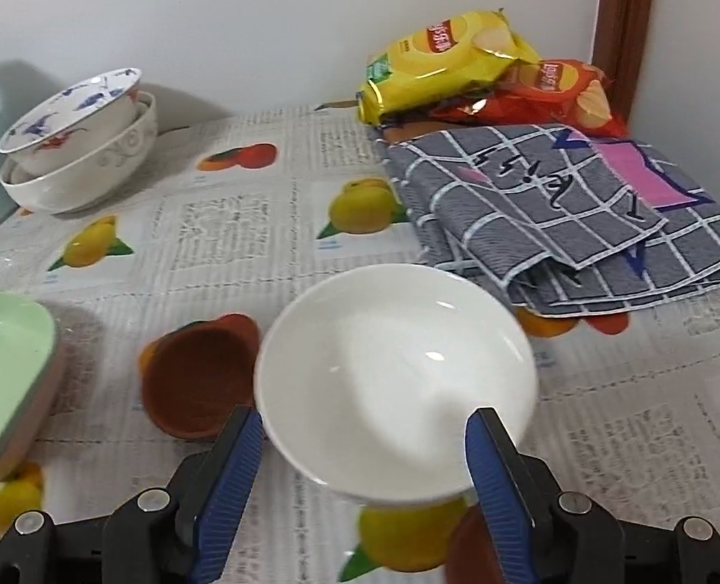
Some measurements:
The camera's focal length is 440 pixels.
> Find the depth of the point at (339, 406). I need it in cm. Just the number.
21.7
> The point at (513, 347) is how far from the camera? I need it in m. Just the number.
0.194
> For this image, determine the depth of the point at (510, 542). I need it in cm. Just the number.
7.2
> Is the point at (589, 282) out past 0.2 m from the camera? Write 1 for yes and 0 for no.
1
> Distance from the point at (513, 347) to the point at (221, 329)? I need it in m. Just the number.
0.157
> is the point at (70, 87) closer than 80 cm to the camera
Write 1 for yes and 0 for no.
1
